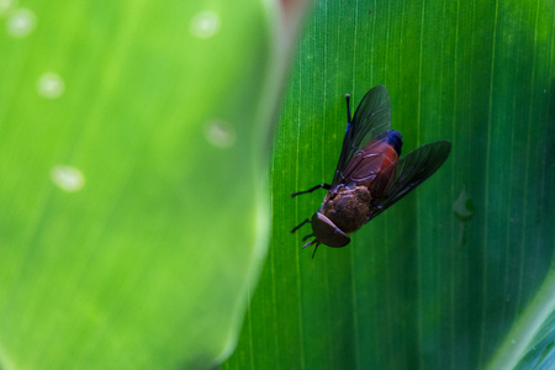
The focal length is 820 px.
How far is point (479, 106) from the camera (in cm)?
9.9
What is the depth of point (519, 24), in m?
0.10
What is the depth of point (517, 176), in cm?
9.9
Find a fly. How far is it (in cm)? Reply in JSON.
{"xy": [369, 173], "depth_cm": 10.9}
